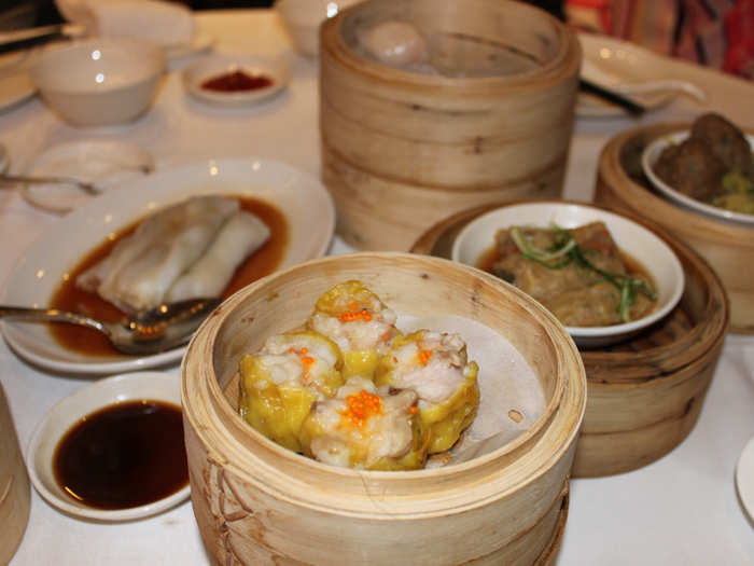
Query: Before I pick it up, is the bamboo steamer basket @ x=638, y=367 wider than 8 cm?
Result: Yes
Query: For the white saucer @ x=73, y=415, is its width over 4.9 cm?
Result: Yes
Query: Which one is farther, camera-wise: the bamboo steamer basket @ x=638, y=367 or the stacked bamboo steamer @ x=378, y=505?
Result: The bamboo steamer basket
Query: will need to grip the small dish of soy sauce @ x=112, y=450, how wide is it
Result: Approx. 7.8 cm
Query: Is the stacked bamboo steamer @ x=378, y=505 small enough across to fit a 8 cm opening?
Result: No
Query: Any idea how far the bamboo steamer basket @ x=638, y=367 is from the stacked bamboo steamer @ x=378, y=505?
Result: Approx. 17.7 cm
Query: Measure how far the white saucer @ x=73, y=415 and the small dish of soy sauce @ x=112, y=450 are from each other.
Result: Approx. 2.9 cm
